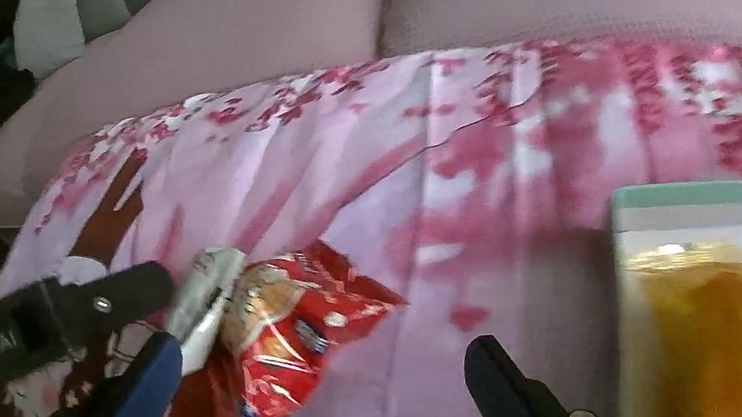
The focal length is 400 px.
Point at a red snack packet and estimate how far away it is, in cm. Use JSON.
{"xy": [299, 305], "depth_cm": 14.2}
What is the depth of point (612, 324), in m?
0.123
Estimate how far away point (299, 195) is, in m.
0.228
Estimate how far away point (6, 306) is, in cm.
7.5
